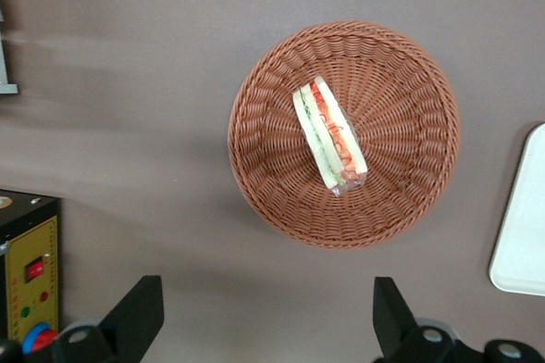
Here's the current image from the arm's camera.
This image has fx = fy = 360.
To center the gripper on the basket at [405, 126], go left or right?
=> right
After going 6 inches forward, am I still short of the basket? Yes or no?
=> yes
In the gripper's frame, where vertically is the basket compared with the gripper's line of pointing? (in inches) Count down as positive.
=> -2.1
